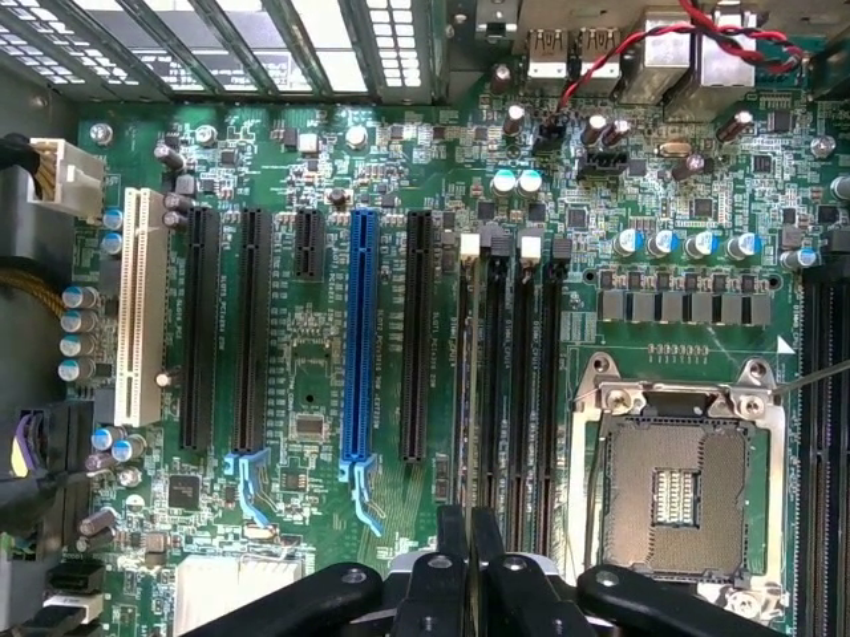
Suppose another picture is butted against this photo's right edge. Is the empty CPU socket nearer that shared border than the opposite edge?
yes
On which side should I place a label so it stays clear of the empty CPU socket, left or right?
left
